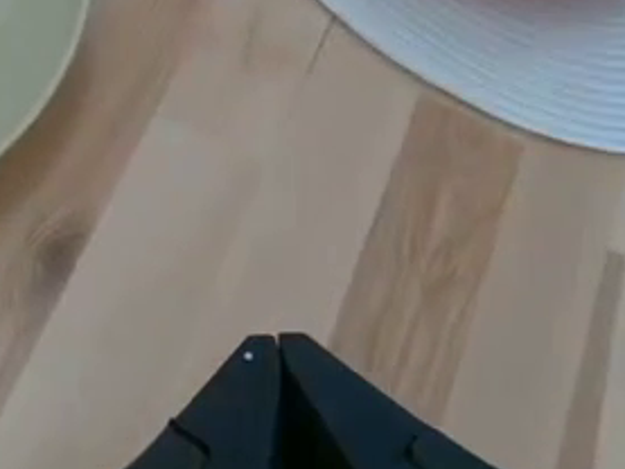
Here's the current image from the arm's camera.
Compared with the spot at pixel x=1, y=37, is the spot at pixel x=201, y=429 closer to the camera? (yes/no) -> Yes.
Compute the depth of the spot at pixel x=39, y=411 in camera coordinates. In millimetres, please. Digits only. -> 216
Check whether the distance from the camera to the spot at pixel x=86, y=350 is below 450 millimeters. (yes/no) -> Yes.
